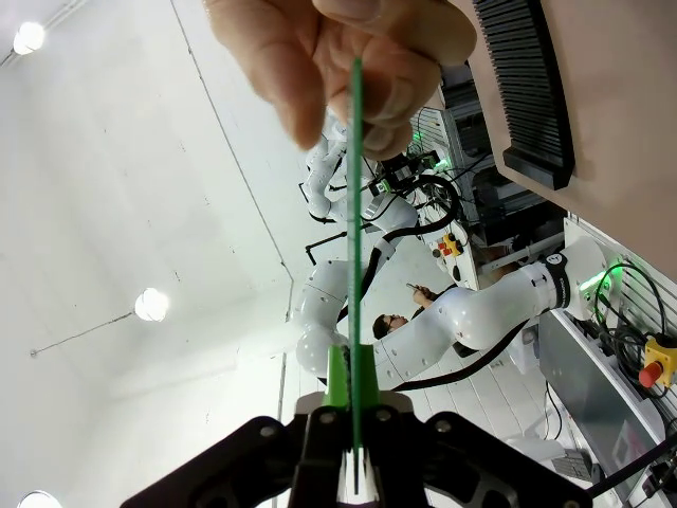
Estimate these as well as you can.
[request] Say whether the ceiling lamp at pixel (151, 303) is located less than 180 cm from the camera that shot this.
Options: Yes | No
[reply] No
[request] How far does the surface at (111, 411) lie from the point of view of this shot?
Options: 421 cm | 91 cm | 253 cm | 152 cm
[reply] 421 cm
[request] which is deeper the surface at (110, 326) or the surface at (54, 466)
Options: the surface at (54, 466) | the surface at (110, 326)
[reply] the surface at (110, 326)
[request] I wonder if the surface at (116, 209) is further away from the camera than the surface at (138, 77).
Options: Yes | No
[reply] Yes
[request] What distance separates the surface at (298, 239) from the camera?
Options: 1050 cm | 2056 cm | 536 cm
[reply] 536 cm
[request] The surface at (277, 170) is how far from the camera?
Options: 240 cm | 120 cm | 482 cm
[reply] 482 cm
